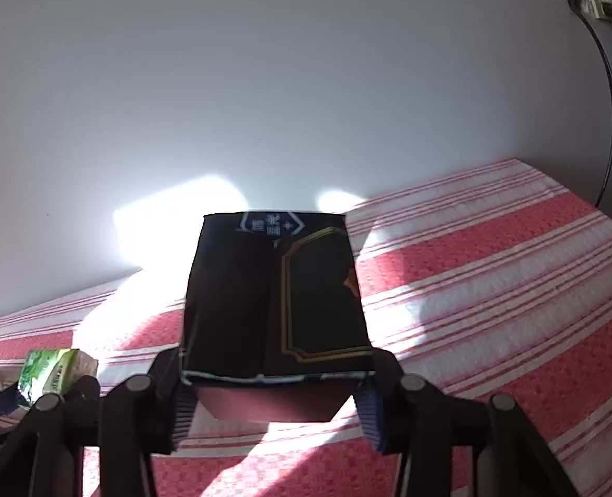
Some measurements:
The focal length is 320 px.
the black box near [275, 297] depth value: 94 millimetres
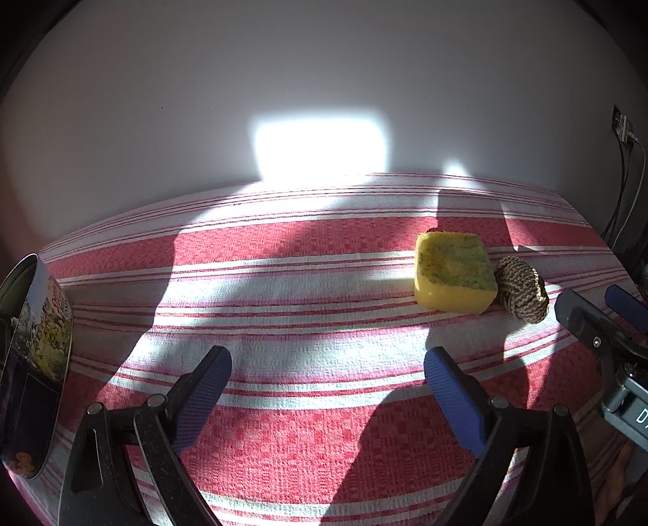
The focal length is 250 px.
the surface at [284, 264] depth value: 194 millimetres
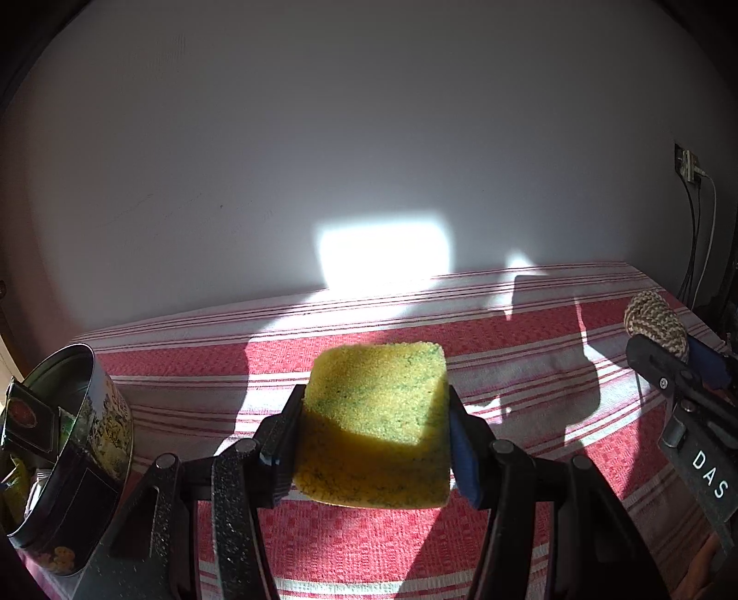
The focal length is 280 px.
the red-and-white striped woven cloth near [530, 364] depth value: 219 millimetres
